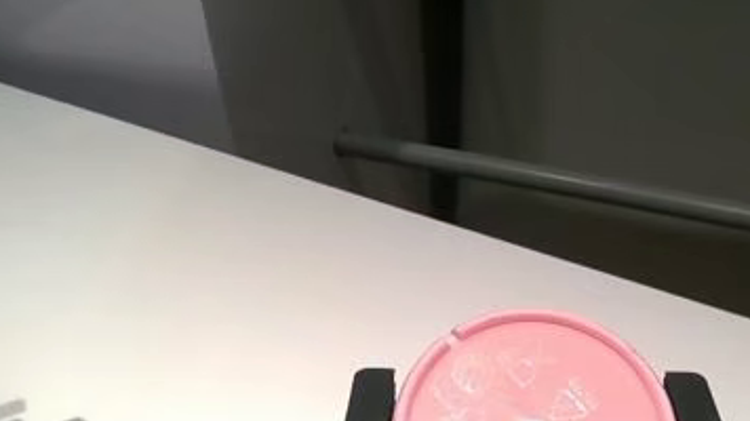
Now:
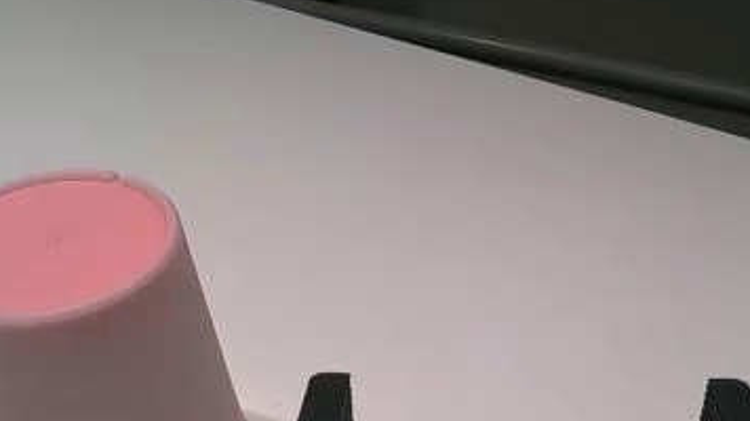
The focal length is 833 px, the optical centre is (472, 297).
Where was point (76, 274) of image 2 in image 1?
out of view
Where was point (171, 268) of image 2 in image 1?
out of view
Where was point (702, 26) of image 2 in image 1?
out of view
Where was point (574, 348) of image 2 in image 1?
out of view
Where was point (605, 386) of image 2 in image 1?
out of view
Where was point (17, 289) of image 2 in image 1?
out of view
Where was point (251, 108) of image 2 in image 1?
hidden
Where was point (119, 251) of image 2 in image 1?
out of view
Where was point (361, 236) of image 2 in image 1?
out of view
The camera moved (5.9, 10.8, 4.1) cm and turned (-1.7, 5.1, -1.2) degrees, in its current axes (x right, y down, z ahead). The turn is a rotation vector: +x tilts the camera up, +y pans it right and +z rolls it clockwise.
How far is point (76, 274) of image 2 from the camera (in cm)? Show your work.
Same point in image 1: out of view, so can't triangulate
Depth by eye ≈ 16.7 cm
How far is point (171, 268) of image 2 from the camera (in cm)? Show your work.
Same point in image 1: out of view, so can't triangulate
Depth by eye ≈ 17.6 cm
